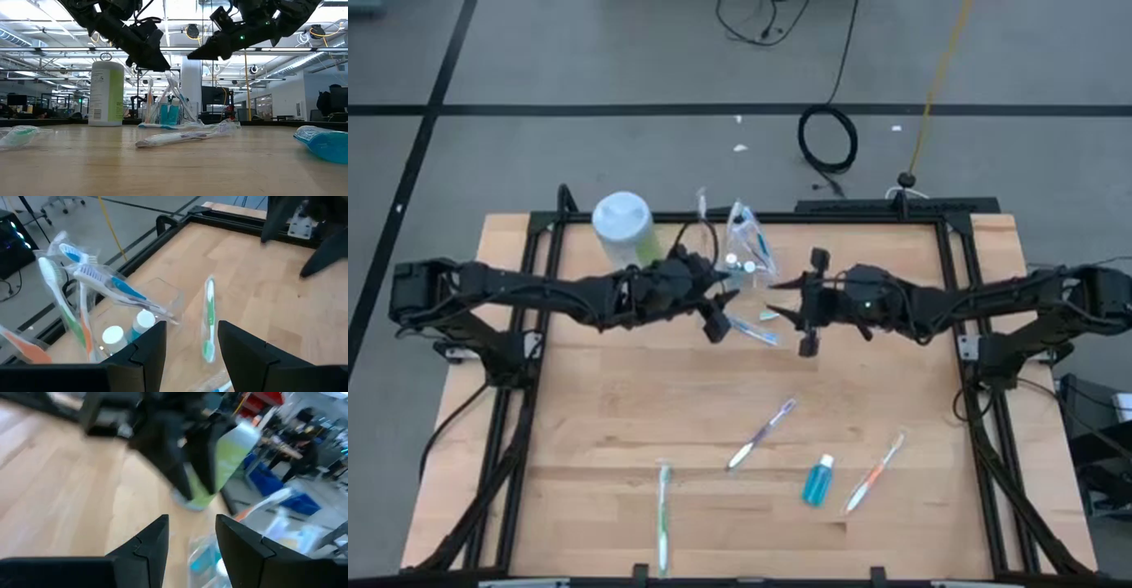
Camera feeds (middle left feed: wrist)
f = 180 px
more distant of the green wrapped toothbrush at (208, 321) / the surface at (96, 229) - the surface at (96, 229)
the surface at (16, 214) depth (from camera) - 2.37 m
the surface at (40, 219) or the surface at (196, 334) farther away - the surface at (40, 219)
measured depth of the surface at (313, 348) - 0.26 m
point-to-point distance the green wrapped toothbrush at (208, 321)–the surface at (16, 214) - 3.23 m
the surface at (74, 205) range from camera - 2.93 m
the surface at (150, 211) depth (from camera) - 2.62 m
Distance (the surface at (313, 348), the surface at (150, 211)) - 2.77 m
